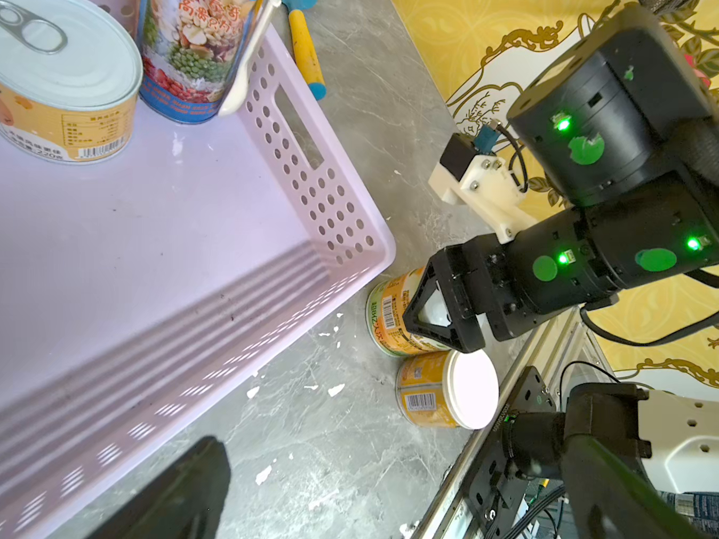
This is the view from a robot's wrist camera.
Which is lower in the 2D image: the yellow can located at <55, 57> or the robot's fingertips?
the robot's fingertips
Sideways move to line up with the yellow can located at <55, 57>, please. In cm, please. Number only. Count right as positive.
-18.7
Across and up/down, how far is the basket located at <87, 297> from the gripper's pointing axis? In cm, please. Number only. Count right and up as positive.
-18.9, -3.4
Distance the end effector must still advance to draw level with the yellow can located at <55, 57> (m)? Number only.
0.162
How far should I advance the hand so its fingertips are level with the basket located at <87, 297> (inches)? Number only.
4.9
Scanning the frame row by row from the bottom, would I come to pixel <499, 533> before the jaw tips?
yes
